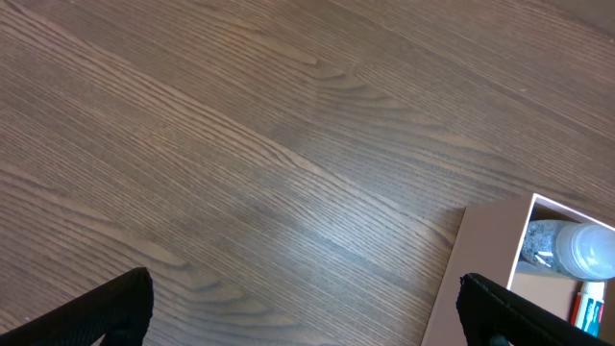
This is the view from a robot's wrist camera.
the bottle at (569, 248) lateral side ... Right.
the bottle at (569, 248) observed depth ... 24.0cm.
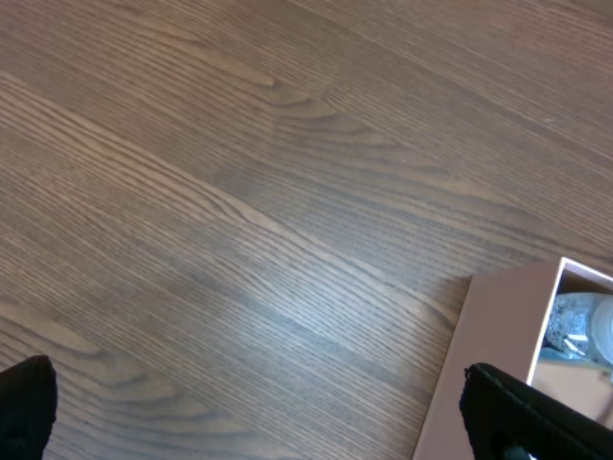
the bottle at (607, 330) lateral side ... Right.
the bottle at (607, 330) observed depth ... 24.1cm.
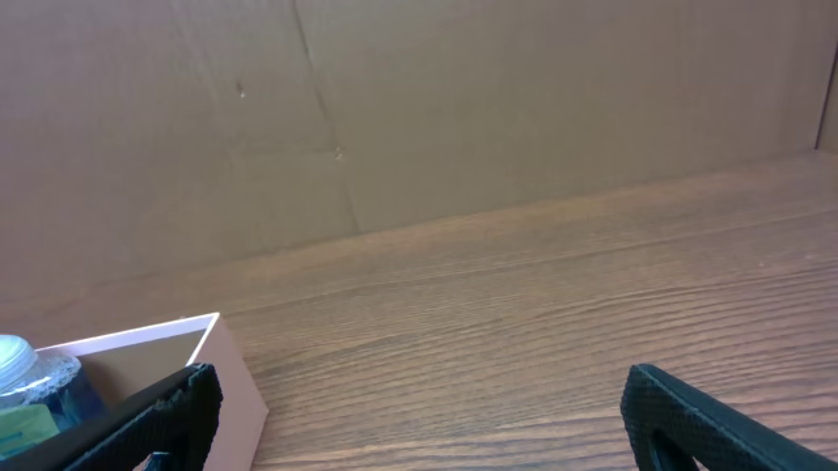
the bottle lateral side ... Left.
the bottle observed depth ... 27.9cm.
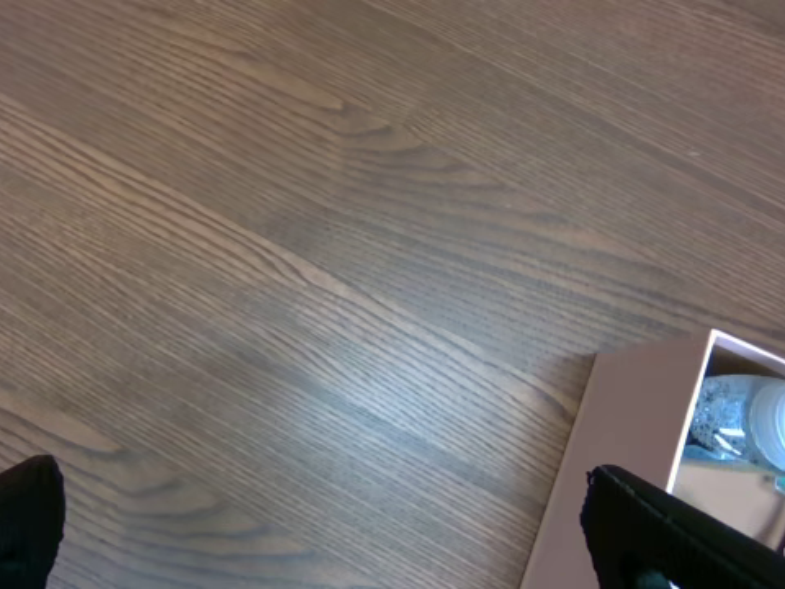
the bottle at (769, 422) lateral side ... Right.
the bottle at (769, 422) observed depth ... 24.1cm.
